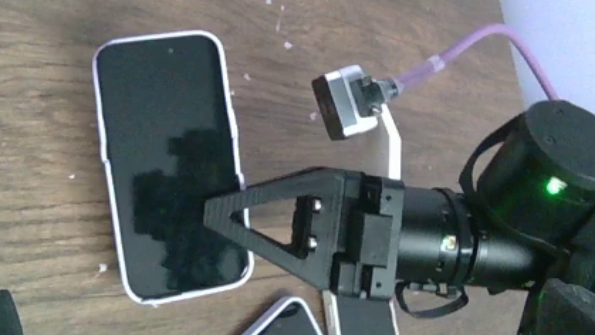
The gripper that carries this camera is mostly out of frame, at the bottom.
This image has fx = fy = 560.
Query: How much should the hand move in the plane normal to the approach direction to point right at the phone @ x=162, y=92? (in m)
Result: left 0.066, down 0.052
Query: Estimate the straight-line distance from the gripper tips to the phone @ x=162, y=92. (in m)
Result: 0.244
